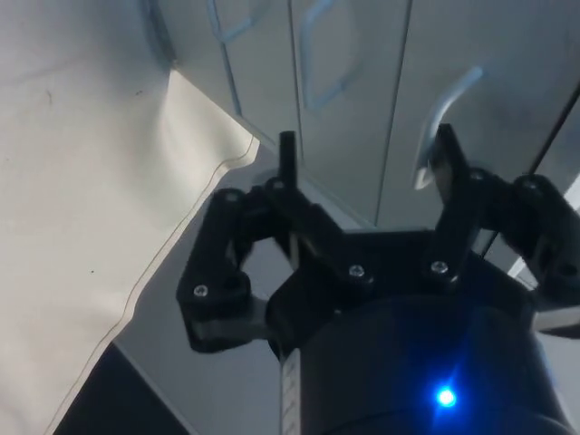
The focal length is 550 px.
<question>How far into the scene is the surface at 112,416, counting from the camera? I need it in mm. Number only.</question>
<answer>1373</answer>
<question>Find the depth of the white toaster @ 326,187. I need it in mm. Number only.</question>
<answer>no white toaster in view</answer>
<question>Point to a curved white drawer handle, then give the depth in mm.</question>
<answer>446,101, 223 millimetres</answer>
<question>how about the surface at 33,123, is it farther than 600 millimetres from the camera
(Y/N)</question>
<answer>N</answer>
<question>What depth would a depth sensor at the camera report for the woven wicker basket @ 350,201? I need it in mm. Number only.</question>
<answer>no woven wicker basket in view</answer>
